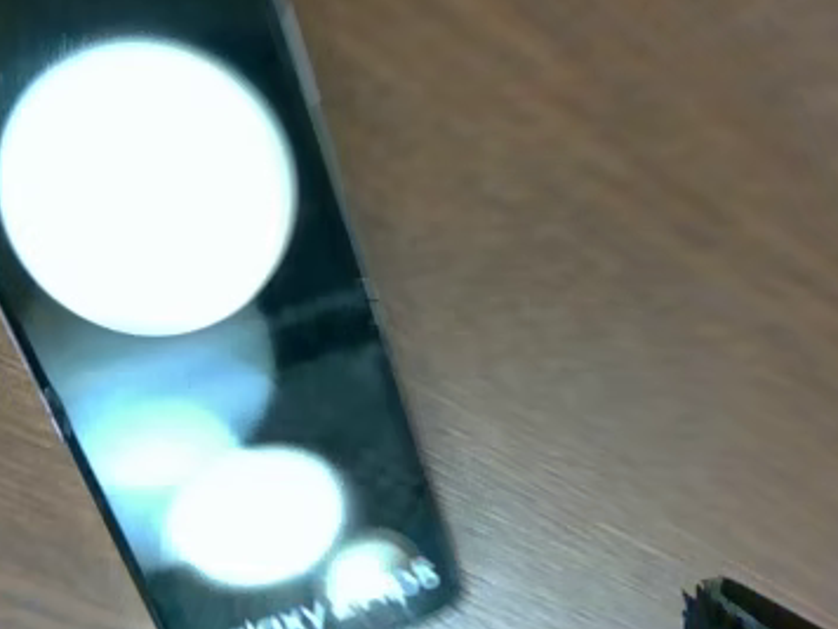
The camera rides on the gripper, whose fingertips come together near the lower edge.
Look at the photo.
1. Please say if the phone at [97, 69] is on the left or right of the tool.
left
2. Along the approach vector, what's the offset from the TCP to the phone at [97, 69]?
Approx. 81 mm.
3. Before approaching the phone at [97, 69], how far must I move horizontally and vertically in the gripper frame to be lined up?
Left: 45 mm; up: 56 mm.
